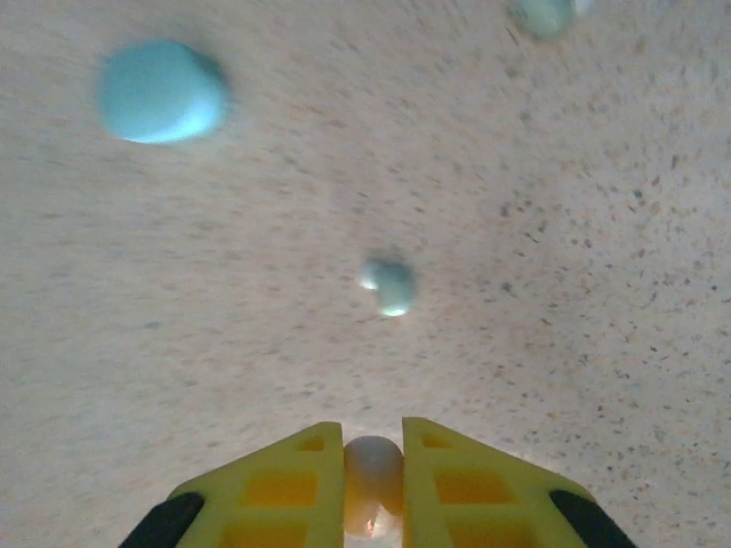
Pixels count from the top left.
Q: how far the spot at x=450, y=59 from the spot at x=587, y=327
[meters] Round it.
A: about 0.12 meters
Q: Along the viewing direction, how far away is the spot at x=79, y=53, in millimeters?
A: about 234 millimeters
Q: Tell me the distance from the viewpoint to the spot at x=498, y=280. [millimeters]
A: about 185 millimeters
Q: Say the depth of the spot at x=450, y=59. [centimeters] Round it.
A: about 18 centimeters
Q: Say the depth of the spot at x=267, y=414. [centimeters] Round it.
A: about 23 centimeters
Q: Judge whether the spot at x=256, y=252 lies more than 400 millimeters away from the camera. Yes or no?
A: no
